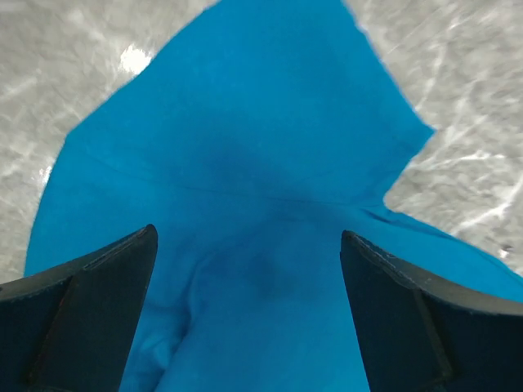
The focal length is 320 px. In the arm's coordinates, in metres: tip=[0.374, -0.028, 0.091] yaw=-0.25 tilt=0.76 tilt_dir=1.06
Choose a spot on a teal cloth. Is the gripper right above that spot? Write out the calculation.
Teal cloth: at (262, 139)
Going straight down, the gripper lands at: (226, 207)
Error right in the picture ≈ 0.025 m
Error up in the picture ≈ 0.047 m
Picture right, in the arm's axes = (cos(yaw), sin(yaw)) = (cos(-0.25), sin(-0.25)) = (0.969, -0.247)
Picture up, in the arm's axes = (-sin(yaw), cos(yaw)) = (0.247, 0.969)
Move = error right × picture right + error up × picture up = 0.025 × (0.969, -0.247) + 0.047 × (0.247, 0.969) = (0.036, 0.039) m
New position = tip + move = (0.374, -0.028) + (0.036, 0.039) = (0.410, 0.011) m
Distance to move = √(0.036² + 0.039²) = 0.053 m
Lined up (within 0.02 m)? 0.053 ≥ 0.02, so no
